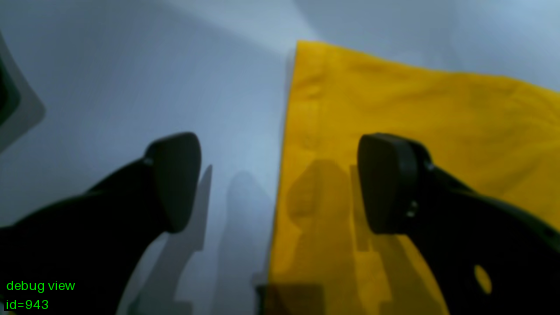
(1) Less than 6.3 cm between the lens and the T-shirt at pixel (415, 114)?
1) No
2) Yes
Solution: 1
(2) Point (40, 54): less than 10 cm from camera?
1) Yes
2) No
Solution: 2
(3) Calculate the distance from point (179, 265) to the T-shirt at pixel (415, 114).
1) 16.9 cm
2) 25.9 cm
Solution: 1
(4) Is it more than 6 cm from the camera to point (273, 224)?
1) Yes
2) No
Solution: 1
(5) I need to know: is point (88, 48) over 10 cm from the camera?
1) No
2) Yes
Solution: 2
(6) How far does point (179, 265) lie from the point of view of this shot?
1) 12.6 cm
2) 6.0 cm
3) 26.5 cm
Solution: 1
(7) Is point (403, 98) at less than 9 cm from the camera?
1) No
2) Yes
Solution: 1
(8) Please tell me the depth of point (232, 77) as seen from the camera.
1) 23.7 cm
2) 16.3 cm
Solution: 2
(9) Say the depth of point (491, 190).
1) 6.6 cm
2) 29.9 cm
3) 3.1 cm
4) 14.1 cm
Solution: 4
